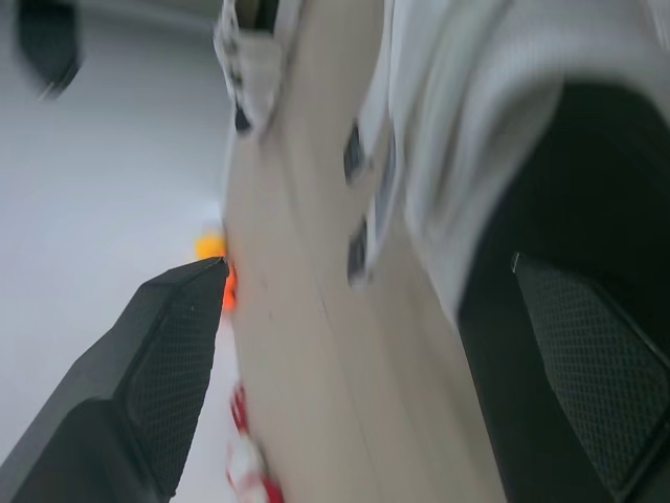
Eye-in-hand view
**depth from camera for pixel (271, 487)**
Close to 21.6 inches.

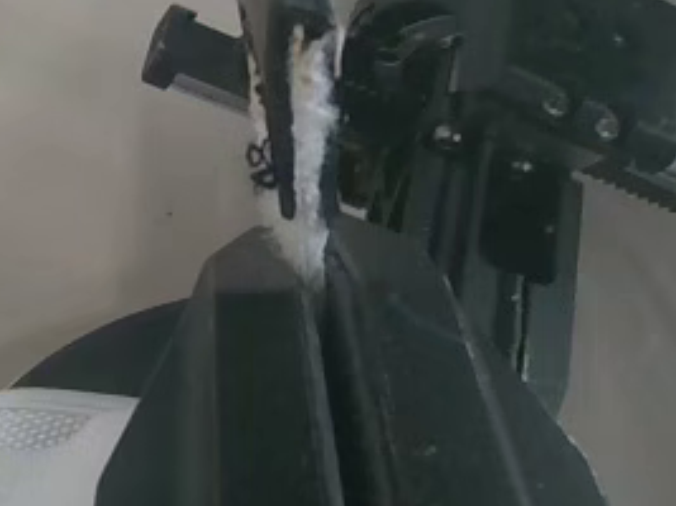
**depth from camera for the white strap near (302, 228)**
Close to 3.2 inches.

